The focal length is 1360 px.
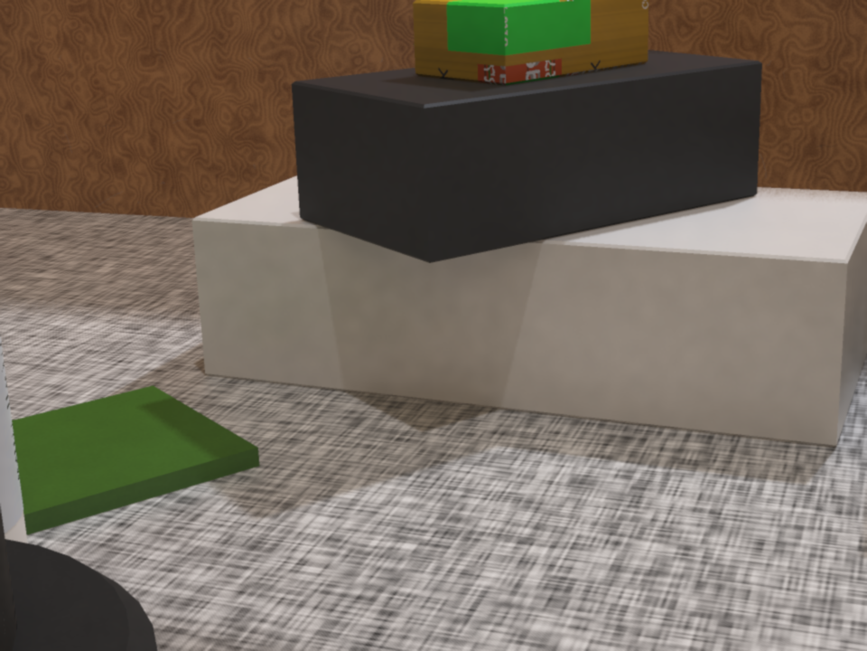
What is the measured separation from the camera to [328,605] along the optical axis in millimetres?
292

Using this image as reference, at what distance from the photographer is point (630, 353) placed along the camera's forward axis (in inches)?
14.95

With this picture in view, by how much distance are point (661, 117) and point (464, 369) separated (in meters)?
0.093

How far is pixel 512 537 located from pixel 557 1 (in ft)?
0.508

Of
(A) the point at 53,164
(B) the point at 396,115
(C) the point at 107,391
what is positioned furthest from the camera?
(A) the point at 53,164

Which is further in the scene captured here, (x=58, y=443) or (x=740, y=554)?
(x=58, y=443)

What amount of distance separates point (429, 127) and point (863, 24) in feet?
0.840

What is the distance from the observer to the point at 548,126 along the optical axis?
371 mm

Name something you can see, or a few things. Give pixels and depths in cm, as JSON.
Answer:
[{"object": "box", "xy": [559, 314], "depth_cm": 38.4}]

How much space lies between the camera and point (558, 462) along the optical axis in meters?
0.362

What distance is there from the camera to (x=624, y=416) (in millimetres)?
386

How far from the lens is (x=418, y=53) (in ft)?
1.312

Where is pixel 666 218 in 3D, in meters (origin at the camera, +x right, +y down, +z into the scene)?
(0.068, -0.031, 0.401)

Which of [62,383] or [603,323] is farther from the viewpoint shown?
[62,383]

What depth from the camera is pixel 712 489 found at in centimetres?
34.2

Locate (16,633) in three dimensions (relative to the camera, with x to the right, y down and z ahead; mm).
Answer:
(-66, 49, 216)

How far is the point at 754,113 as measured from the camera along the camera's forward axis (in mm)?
416

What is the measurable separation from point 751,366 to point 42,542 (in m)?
0.188
